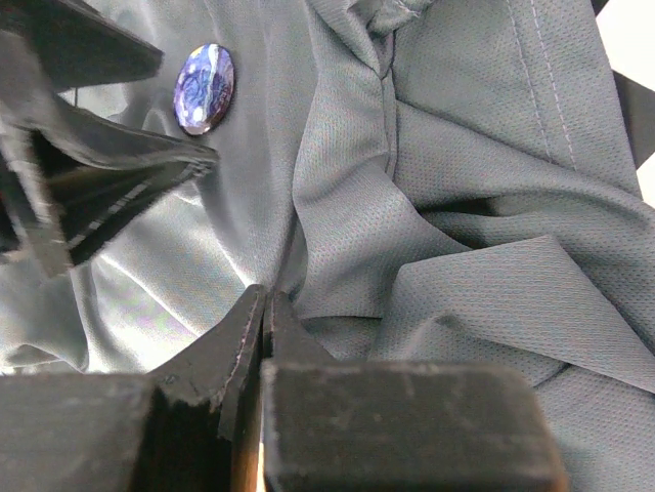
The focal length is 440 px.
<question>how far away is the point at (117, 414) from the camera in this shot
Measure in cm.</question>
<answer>Roughly 3.1 cm.</answer>
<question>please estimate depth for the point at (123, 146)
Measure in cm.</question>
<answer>About 14.0 cm from the camera.</answer>
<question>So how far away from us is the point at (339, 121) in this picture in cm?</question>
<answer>Roughly 14.4 cm from the viewpoint.</answer>
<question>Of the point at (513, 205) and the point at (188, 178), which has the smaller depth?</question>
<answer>Pretty sure it's the point at (513, 205).</answer>
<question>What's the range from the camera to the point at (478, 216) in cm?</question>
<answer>About 14.8 cm from the camera.</answer>
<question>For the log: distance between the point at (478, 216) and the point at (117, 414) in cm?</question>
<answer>Somewhere around 13.5 cm.</answer>
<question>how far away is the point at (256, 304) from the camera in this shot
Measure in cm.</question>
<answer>Around 12.2 cm.</answer>
